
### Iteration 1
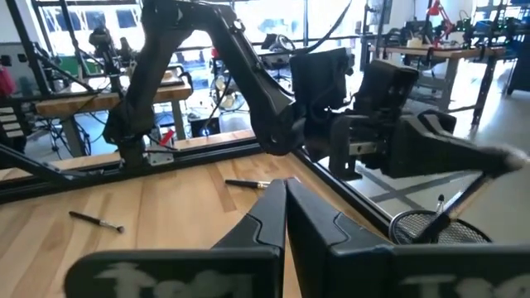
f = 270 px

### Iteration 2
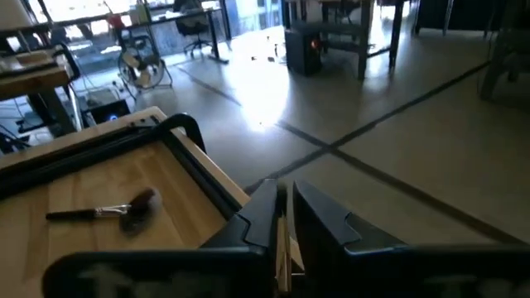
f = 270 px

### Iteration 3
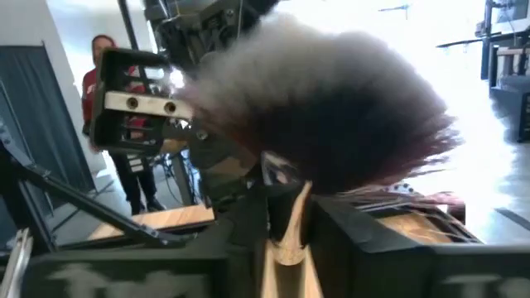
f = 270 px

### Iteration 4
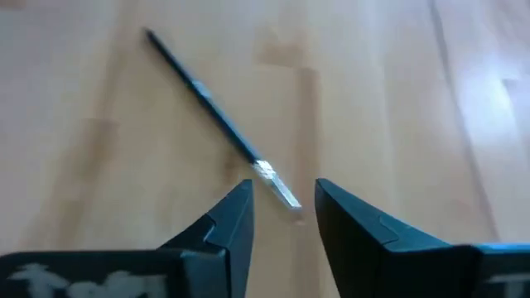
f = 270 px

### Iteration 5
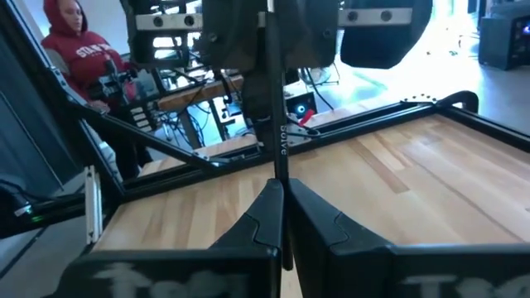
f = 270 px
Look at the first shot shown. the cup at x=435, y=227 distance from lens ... 0.9 ft.
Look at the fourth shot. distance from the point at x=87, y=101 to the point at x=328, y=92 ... 0.4 ft.
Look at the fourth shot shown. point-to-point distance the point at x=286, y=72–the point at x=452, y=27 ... 0.4 ft.
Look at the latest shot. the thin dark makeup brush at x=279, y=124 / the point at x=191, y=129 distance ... 5.3 ft.
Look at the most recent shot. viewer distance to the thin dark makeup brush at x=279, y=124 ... 0.3 ft.
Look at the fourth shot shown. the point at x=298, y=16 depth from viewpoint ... 0.6 ft.
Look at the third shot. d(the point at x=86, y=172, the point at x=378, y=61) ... 12.6 ft.
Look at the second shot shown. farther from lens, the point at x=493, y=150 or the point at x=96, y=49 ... The point at x=96, y=49.
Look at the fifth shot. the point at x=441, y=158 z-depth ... 1.4 ft.
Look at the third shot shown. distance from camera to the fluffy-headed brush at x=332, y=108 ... 0.3 ft.
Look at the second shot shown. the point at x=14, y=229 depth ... 1.1 ft.
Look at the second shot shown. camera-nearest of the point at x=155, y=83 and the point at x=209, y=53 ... The point at x=155, y=83.
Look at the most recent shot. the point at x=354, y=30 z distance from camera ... 0.5 ft.
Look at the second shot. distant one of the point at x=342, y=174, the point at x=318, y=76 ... The point at x=318, y=76.
